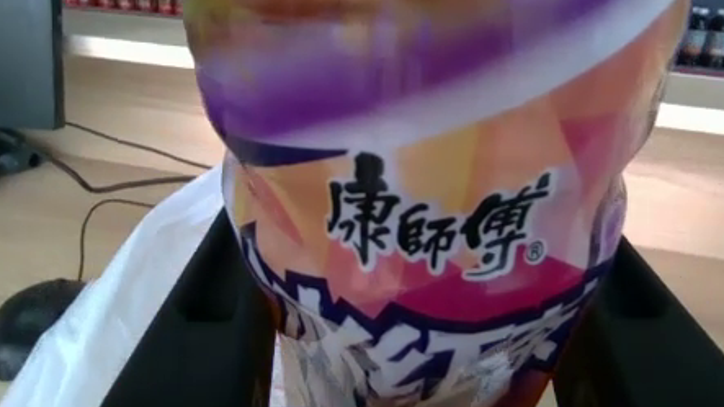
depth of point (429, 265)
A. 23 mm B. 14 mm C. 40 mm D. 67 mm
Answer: D. 67 mm
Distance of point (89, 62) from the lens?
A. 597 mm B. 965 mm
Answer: A. 597 mm
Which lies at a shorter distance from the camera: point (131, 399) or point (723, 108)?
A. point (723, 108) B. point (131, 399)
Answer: B. point (131, 399)
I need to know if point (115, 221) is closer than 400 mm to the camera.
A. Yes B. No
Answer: B. No
